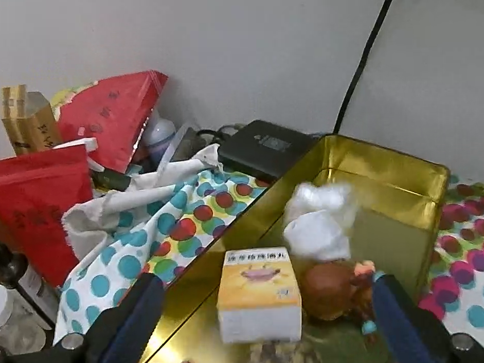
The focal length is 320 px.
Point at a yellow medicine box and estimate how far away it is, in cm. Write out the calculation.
Location: (260, 291)
Endpoints: (217, 297), (300, 294)
Span in pixels = sqrt((300 - 217)**2 + (297 - 294)**2) = 83 px
True span ~ 5.1 cm
Distance = focal length * true span / span in pixels = 320 * 5.1 / 83 = 19.7 cm
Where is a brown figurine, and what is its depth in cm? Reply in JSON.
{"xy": [332, 289], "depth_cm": 21.0}
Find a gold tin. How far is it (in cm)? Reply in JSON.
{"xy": [381, 173], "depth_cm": 35.5}
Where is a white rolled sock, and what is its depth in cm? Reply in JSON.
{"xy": [317, 237], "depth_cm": 23.5}
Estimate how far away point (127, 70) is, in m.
0.518
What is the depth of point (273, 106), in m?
0.453
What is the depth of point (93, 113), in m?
0.445
